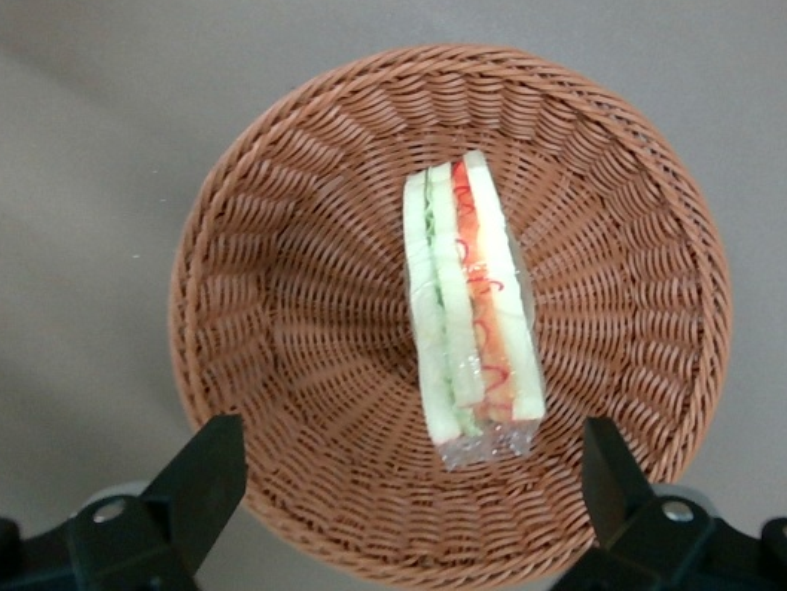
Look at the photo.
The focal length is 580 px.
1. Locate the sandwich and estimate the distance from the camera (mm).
(472, 308), 248 mm
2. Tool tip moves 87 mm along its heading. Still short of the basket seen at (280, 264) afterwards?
yep
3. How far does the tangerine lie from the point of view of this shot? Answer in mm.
I don't see any tangerine in this image.
